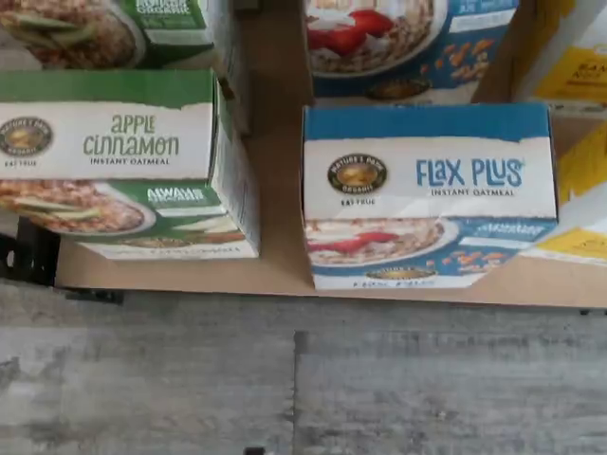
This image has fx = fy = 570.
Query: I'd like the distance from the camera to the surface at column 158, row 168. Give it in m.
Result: 0.288 m.
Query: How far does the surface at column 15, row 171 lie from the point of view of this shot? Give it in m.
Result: 0.290 m.
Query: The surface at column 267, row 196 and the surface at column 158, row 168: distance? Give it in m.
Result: 0.208 m.
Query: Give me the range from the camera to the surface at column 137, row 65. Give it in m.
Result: 0.386 m.
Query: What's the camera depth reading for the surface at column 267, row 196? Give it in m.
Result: 0.492 m.
